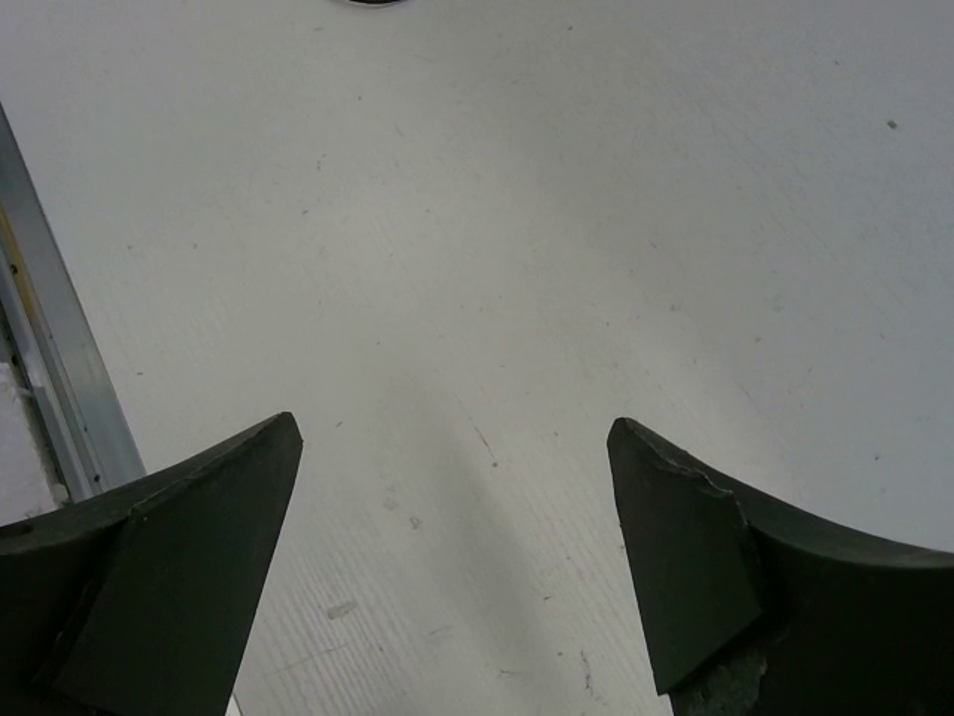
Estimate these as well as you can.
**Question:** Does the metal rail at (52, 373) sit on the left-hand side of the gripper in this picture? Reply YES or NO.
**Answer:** YES

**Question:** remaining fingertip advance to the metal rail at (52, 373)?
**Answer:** 0.112 m

